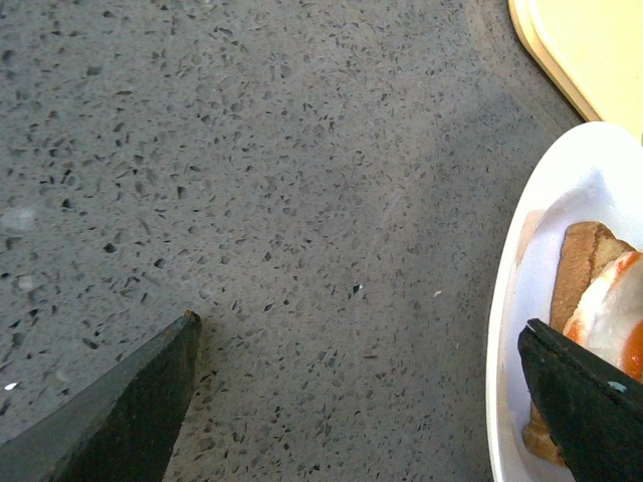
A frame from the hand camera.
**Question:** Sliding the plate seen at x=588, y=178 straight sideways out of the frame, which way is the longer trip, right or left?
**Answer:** Left.

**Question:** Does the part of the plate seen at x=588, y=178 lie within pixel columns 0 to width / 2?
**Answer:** No.

